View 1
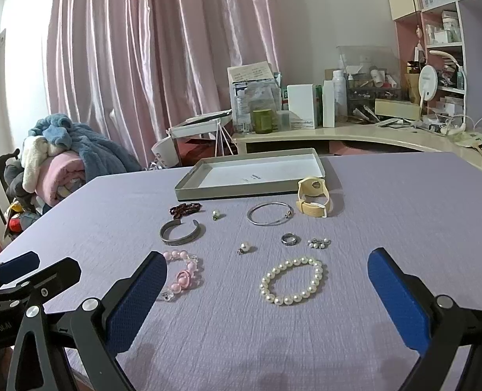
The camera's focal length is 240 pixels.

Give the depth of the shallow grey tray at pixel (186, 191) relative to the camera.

468 millimeters

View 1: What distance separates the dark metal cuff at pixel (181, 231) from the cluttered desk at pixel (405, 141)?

742 millimeters

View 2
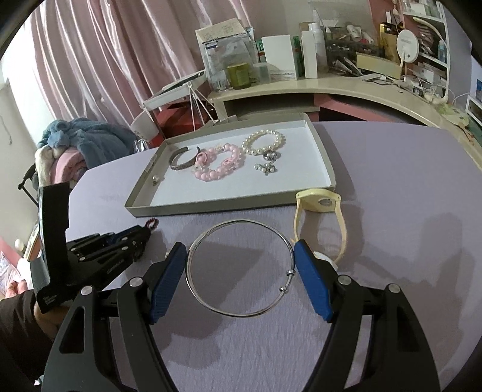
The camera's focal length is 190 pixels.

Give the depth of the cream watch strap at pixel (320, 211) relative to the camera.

192 millimeters

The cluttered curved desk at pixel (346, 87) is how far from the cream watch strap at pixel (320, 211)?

543 millimeters

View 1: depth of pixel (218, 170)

610 millimeters

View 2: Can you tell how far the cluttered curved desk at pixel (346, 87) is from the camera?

471 millimeters

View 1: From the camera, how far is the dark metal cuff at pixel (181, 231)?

382 millimeters

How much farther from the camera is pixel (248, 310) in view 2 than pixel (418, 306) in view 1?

89 millimeters

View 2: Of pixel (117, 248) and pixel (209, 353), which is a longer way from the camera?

pixel (117, 248)

